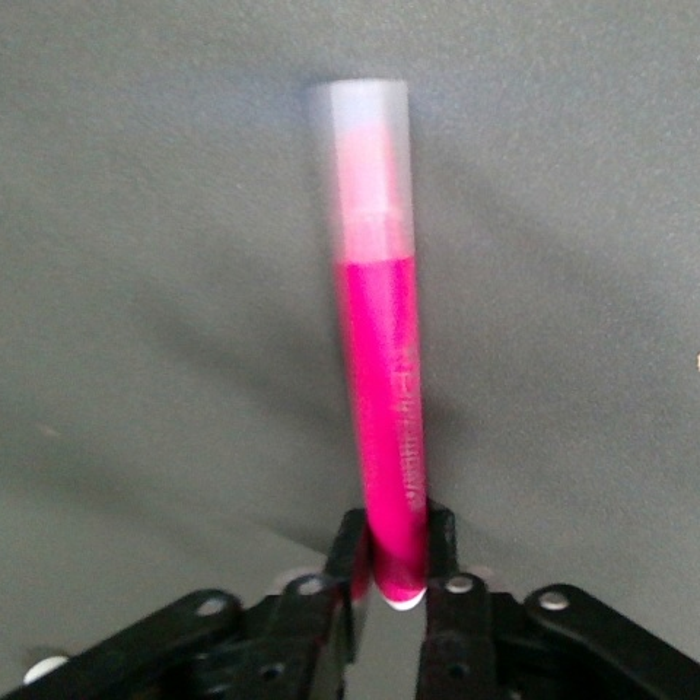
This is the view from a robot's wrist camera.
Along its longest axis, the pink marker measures thirteen centimetres.
